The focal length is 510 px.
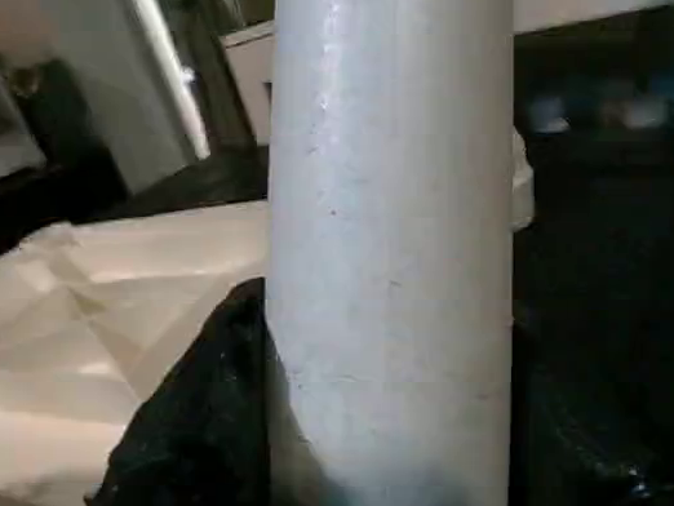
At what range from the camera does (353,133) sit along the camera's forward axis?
3.05 inches

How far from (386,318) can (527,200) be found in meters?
0.343

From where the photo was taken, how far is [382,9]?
0.257ft

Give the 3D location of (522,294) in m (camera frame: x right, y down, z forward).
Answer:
(0.116, 0.027, 0.322)

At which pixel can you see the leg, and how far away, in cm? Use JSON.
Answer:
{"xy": [391, 247], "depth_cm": 7.5}

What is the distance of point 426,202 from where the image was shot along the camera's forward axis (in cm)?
7.6

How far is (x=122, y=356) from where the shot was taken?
0.353 meters

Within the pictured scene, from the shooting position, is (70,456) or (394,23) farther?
(70,456)

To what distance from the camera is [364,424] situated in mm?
73

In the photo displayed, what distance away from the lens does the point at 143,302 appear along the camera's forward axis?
0.409 meters

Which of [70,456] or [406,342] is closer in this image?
[406,342]

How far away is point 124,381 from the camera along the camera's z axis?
0.281 m

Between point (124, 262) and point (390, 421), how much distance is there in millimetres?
456

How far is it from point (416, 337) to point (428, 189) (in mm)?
22

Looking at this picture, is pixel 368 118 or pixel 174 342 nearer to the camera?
pixel 368 118

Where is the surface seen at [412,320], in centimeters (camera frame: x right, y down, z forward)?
(1.1, 1.0, 7.4)

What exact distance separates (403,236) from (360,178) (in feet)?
0.035

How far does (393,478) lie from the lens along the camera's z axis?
2.86 inches
